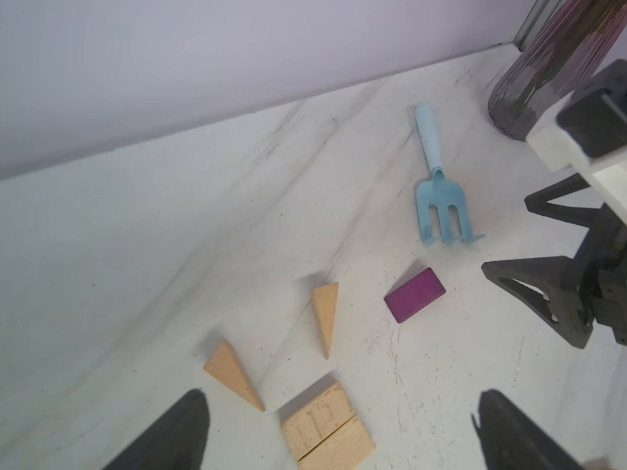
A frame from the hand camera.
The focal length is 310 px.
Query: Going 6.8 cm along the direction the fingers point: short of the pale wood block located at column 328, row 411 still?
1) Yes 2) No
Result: 1
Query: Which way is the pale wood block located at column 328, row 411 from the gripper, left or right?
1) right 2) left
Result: 2
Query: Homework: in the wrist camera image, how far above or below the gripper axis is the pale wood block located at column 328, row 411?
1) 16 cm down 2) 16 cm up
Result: 1
